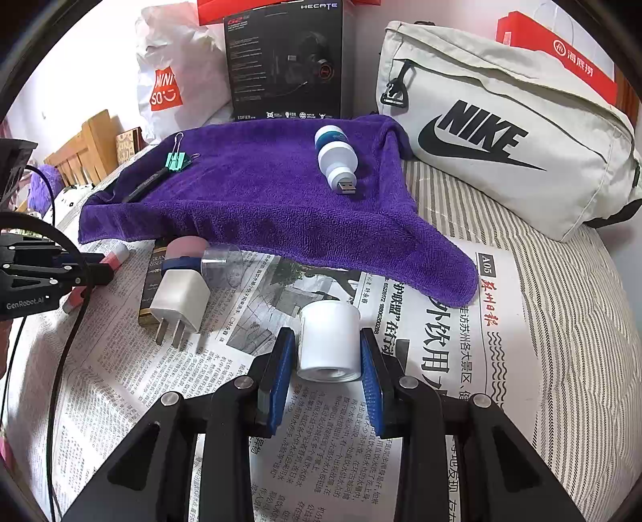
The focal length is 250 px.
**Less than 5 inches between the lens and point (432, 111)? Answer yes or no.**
no

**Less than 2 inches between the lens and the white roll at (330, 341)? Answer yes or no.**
no

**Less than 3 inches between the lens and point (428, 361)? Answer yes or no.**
no

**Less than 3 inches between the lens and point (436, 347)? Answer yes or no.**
no

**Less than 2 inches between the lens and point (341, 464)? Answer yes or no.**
no

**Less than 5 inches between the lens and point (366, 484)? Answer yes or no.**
yes

